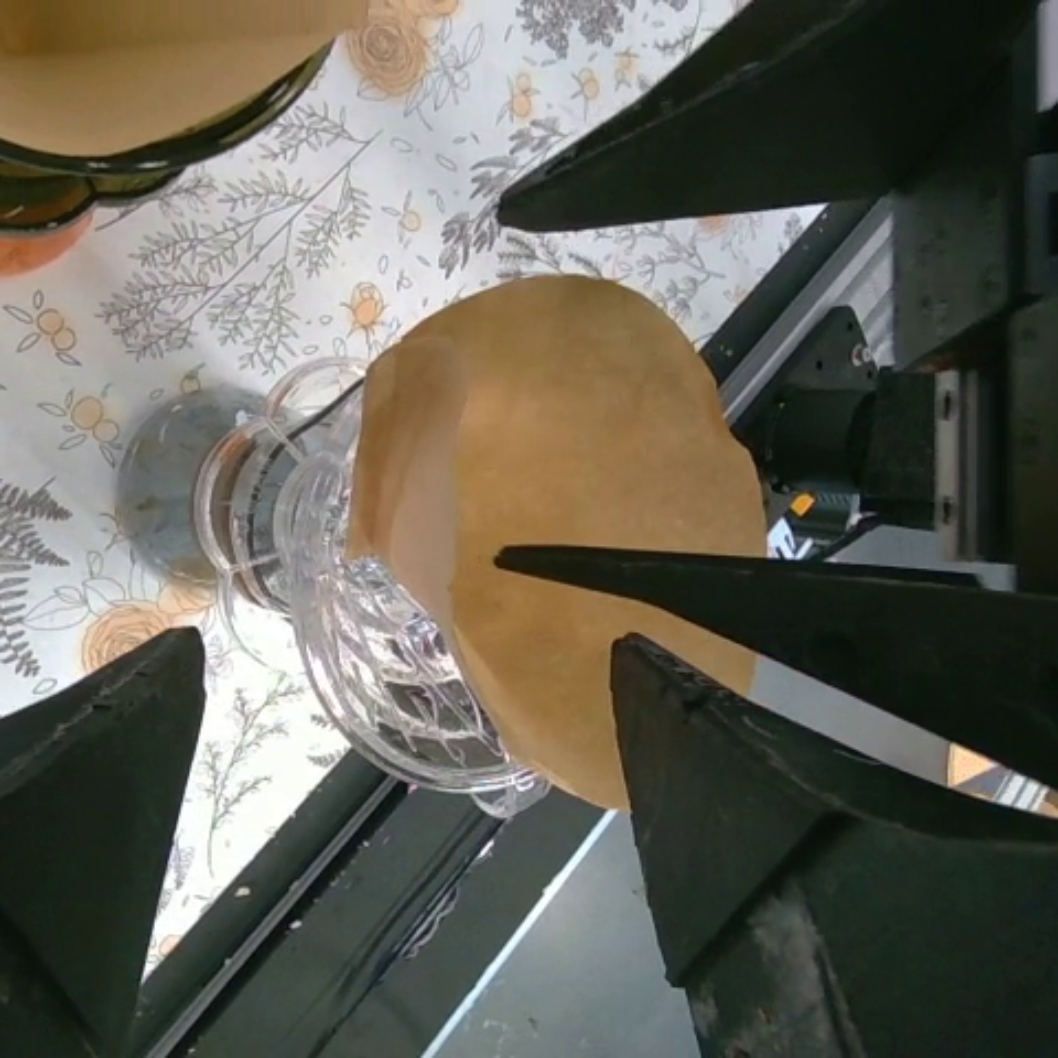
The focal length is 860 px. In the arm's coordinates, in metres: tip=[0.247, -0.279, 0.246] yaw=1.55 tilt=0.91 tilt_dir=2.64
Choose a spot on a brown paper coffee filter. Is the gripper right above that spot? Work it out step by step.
Brown paper coffee filter: at (574, 397)
Where the gripper would land: (109, 535)
Gap right in the image: about 0.055 m
Gap up in the image: about 0.047 m
Image right, in the arm's axes = (cos(yaw), sin(yaw)) = (cos(1.55), sin(1.55)) = (0.021, 1.000)
Image up, in the arm's axes = (-sin(yaw), cos(yaw)) = (-1.000, 0.021)
Move = gap right * image right + gap up * image up = 0.055 * (0.021, 1.000) + 0.047 * (-1.000, 0.021) = (-0.046, 0.056) m
Goal = tip + move = (0.247, -0.279) + (-0.046, 0.056) = (0.201, -0.223) m
Distance to move = sqrt((-0.046)^2 + 0.056^2) = 0.072 m
Lined up (within 0.02 m)? 0.072 >= 0.02, so no
